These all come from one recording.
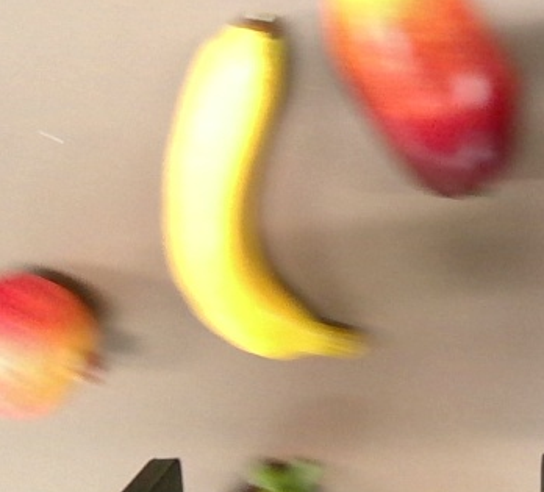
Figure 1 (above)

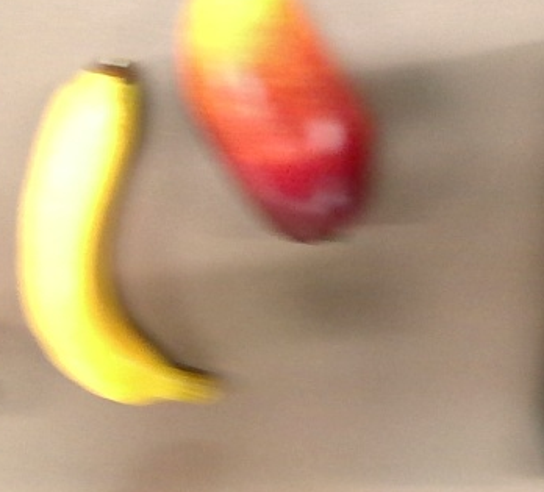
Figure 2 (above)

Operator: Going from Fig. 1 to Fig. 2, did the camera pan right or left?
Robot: Right.
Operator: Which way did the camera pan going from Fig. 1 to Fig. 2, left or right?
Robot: Right.
